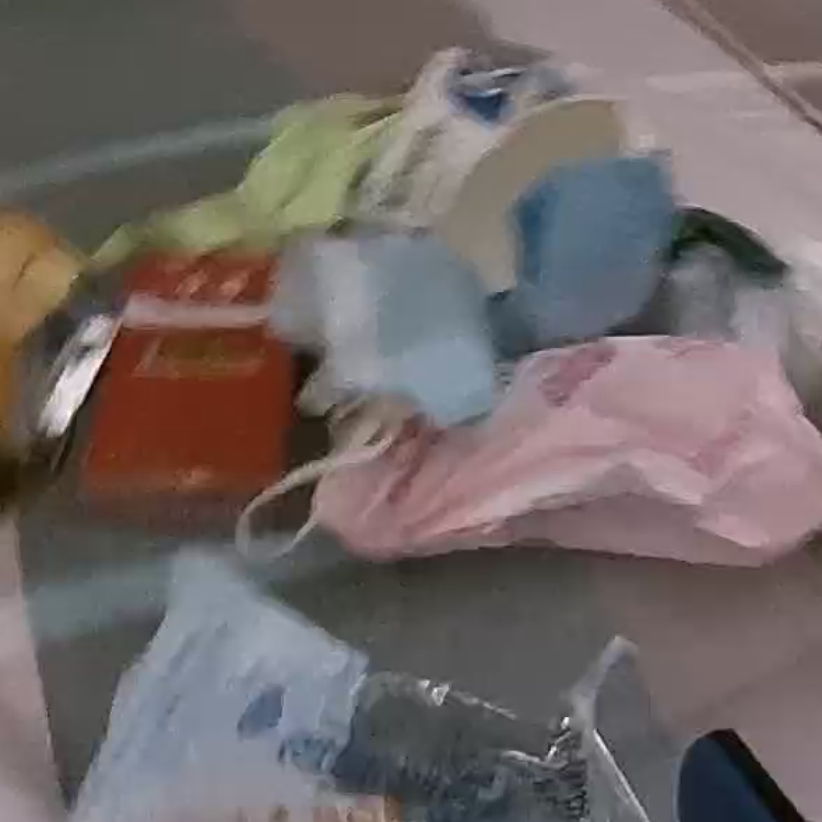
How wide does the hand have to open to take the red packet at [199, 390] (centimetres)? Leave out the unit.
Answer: 5.7
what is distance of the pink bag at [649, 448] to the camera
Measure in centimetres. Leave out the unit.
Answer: 19.1
